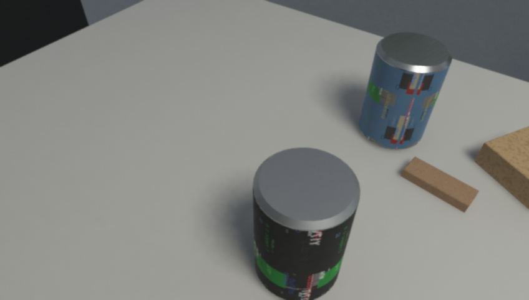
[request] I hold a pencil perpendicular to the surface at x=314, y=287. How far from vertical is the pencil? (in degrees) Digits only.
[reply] 90
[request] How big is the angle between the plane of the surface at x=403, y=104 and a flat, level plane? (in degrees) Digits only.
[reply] 90
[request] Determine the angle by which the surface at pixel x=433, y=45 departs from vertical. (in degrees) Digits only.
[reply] 90
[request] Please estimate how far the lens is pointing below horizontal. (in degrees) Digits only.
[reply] 45
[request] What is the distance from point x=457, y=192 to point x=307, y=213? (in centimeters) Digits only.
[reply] 21.5
